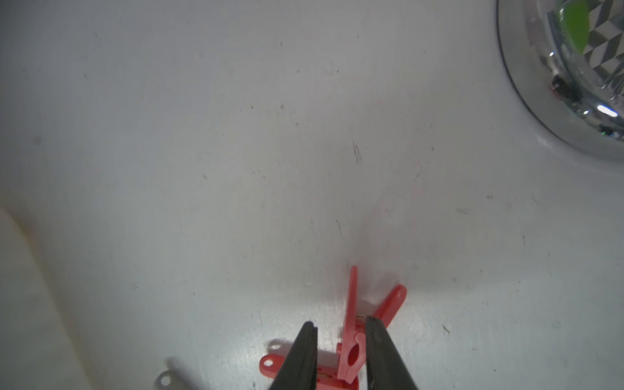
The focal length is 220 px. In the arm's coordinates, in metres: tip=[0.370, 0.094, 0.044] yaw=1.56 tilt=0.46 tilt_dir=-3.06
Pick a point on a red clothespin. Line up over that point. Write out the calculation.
Red clothespin: at (352, 348)
Spot straight below the gripper: (328, 295)
Gap right in the image ≈ 0.012 m
Gap up in the image ≈ -0.023 m
Image right, in the arm's axes = (cos(yaw), sin(yaw)) = (cos(1.56), sin(1.56)) = (0.011, 1.000)
Image up, in the arm's axes = (-sin(yaw), cos(yaw)) = (-1.000, 0.011)
Move = gap right · image right + gap up · image up = 0.012 · (0.011, 1.000) + (-0.023) · (-1.000, 0.011) = (0.023, 0.012) m
Target = tip + move = (0.370, 0.094) + (0.023, 0.012) = (0.393, 0.106) m
Distance to move = √(0.023² + 0.012²) = 0.026 m
Lined up before moving (within 0.02 m)? 0.026 ≥ 0.02, so no
